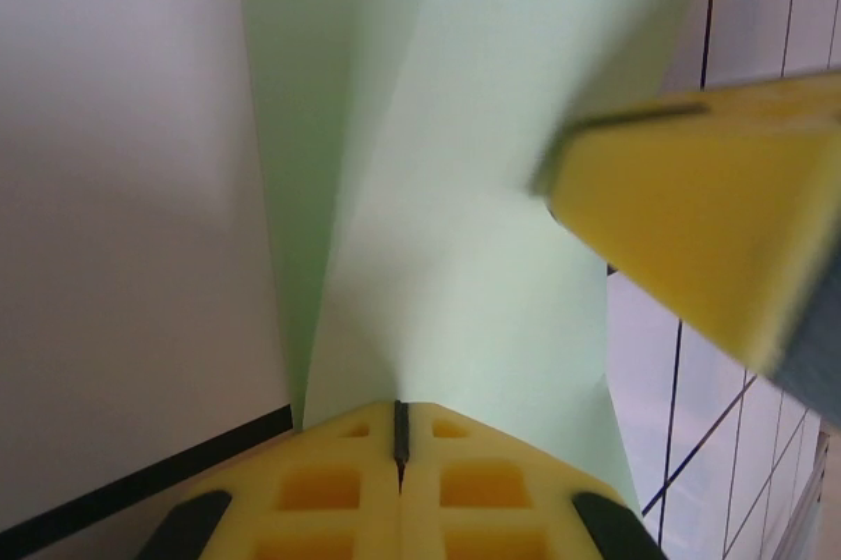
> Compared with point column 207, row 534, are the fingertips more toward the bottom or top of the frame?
top
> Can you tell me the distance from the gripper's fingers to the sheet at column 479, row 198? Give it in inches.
about 1.7 inches
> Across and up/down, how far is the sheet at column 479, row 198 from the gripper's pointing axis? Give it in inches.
0.6 inches right; 1.2 inches up
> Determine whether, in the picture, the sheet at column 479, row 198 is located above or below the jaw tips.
above
